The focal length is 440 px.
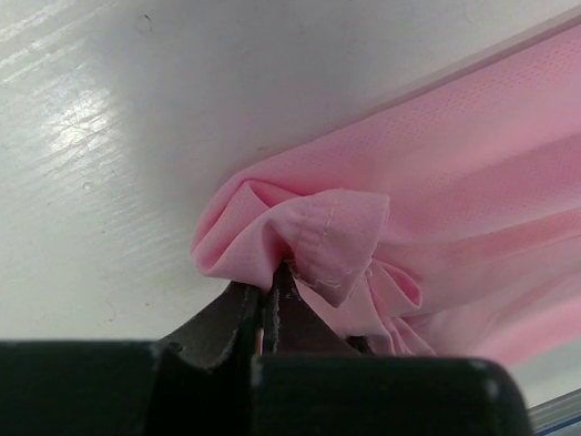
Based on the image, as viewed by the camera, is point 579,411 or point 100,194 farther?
point 579,411

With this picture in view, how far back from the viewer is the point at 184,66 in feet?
0.35

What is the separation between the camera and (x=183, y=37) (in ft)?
0.33

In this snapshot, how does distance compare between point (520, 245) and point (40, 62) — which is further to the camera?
point (520, 245)

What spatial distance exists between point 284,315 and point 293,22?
6.9cm

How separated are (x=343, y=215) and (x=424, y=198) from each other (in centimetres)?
4.2

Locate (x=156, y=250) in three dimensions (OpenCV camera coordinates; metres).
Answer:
(-0.045, 0.011, 0.145)

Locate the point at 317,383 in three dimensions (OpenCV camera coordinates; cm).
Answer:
(0.2, 1.2, 3.2)

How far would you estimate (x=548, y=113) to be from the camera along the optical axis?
0.463 feet

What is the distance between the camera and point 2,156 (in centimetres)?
11.0

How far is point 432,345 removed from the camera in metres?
0.23

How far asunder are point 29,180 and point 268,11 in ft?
0.25

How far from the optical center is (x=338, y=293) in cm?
14.8

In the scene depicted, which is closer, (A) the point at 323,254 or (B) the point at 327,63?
(B) the point at 327,63

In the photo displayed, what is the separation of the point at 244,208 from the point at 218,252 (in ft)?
0.06

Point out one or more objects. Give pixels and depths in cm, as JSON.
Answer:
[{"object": "pink cloth", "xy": [298, 231], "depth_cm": 12.8}]

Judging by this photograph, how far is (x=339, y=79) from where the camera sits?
11.8cm

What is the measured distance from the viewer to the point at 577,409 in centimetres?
40.2
